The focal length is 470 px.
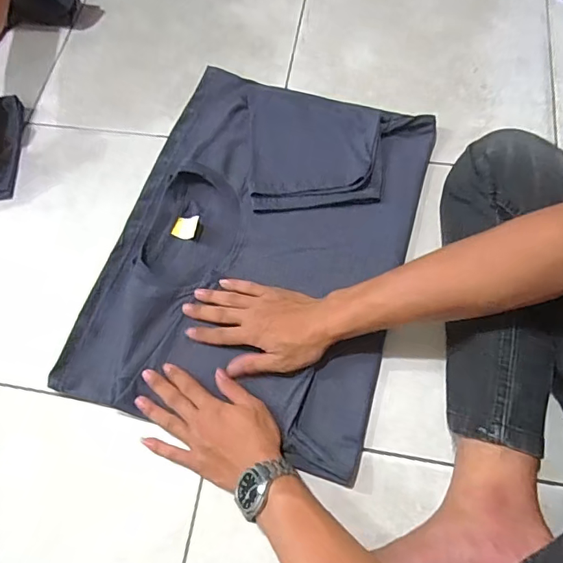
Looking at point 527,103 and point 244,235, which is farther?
point 527,103

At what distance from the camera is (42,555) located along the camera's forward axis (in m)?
0.500

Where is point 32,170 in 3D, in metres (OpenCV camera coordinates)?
(-0.364, -0.162, 0.684)

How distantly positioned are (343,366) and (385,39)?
1.807ft

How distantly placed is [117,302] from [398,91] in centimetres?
51.4

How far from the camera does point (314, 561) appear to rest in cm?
36.4

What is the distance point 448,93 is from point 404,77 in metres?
0.072

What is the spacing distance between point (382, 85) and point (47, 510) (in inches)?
28.46

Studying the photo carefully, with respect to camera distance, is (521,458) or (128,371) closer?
(521,458)

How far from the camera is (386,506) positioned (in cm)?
50.6

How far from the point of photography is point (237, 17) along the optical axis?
805mm

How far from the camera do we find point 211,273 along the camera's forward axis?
605 mm

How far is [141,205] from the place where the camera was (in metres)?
0.646

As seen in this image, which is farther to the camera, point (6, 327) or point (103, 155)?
point (103, 155)

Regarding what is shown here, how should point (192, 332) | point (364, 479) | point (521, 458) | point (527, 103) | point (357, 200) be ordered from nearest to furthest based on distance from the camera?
point (521, 458) < point (364, 479) < point (192, 332) < point (357, 200) < point (527, 103)

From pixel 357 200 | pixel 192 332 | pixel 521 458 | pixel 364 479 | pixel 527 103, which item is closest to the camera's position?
pixel 521 458

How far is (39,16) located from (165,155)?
34.8cm

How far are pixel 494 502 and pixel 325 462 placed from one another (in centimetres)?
16.8

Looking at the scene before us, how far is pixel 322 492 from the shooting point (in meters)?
0.509

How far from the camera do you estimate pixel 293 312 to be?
0.546 meters

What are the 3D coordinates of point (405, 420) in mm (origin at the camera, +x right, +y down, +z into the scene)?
(142, 159, 543)

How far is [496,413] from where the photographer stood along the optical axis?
18.57 inches

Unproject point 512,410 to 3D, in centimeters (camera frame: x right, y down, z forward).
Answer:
(22.8, 12.7, 47.0)
